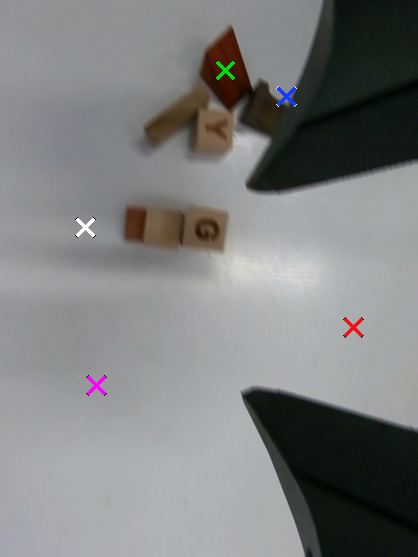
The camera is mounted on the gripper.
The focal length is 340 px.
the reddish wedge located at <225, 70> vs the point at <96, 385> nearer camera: reddish wedge located at <225, 70>
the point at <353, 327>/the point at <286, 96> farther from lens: point at <353, 327>
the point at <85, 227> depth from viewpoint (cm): 30
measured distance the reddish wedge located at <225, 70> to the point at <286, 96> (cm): 7
